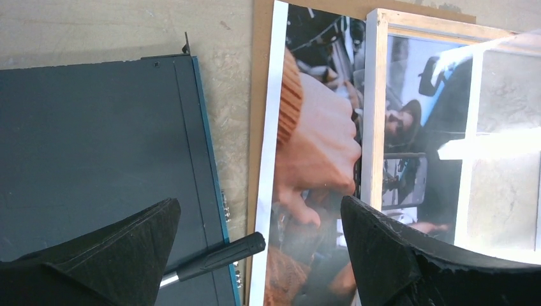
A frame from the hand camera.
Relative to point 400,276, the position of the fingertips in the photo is higher.
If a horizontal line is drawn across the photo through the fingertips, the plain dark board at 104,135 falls above it.
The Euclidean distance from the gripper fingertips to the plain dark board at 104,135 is 0.158 m.
